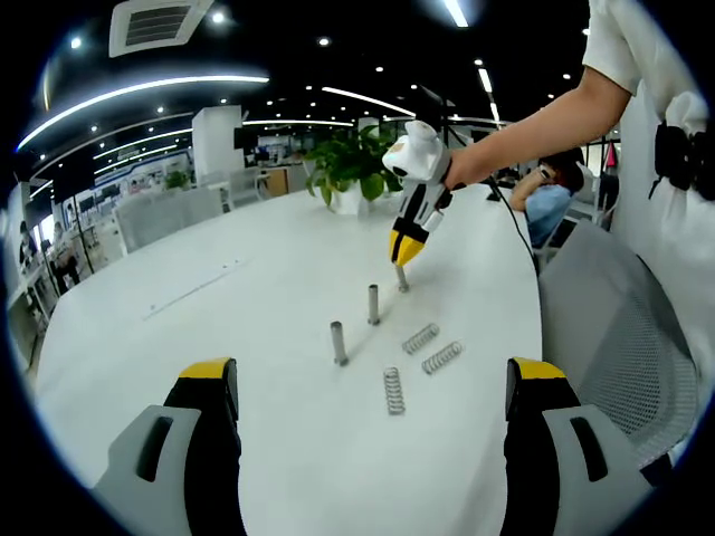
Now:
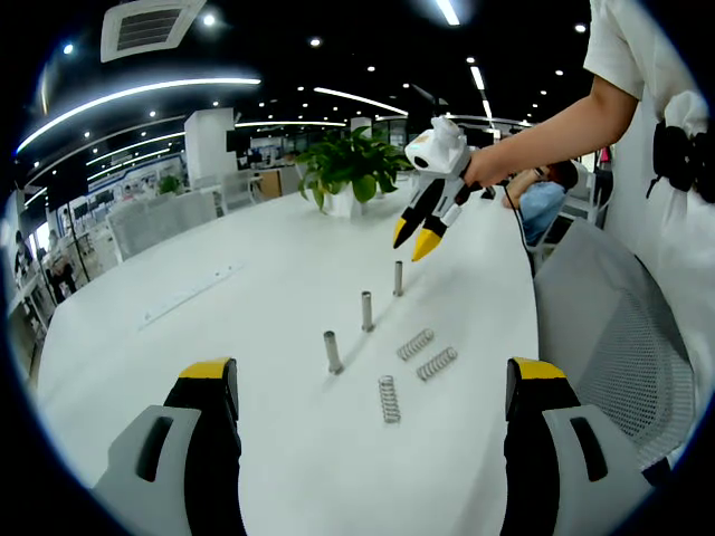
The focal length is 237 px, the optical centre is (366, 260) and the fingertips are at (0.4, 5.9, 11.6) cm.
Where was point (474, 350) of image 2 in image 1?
[478, 345]
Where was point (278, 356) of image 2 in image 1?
[283, 347]
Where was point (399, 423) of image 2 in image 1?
[403, 416]
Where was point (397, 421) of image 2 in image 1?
[401, 414]
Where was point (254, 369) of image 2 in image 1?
[258, 360]
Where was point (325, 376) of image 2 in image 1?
[331, 368]
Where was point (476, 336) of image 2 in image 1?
[481, 333]
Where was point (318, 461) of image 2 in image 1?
[322, 452]
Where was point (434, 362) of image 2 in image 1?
[438, 356]
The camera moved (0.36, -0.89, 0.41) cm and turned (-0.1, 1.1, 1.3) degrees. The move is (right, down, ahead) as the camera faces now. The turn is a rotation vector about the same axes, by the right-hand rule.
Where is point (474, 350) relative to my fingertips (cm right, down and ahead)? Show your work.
Same point in image 1: (478, 345)
Lens distortion: too large to triangulate
Depth by eye ≈ 26.2 cm
Right of the camera ≈ 13.6 cm
Down from the camera ≈ 11.3 cm
From the fingertips = (right, down, depth) − fingertips = (13.6, 11.3, 26.2) − (0.4, 5.9, 11.6) = (13.2, 5.4, 14.6) cm
Between the fingers? no
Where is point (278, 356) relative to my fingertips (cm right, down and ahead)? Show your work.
Same point in image 1: (283, 347)
Lens distortion: too large to triangulate
Depth by eye ≈ 26.7 cm
Right of the camera ≈ -11.1 cm
Down from the camera ≈ 12.1 cm
From the fingertips = (right, down, depth) − fingertips = (-11.1, 12.1, 26.7) − (0.4, 5.9, 11.6) = (-11.5, 6.2, 15.1) cm
Between the fingers? no
